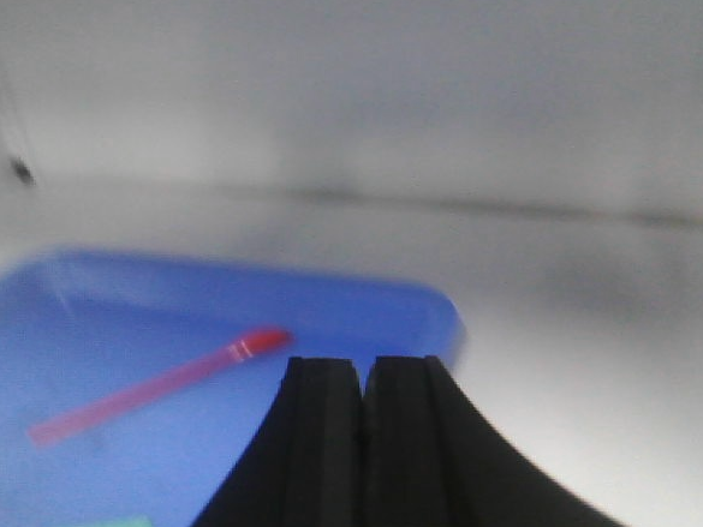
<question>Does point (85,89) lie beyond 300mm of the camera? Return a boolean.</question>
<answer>true</answer>
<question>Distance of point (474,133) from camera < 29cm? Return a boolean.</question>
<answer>false</answer>
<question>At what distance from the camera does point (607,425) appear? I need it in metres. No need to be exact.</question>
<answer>Around 0.28m.</answer>
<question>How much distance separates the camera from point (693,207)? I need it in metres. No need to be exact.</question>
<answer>About 0.43m.</answer>
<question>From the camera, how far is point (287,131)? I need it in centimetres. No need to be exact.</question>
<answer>55cm.</answer>
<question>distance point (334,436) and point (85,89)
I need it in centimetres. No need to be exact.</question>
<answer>Looks like 63cm.</answer>
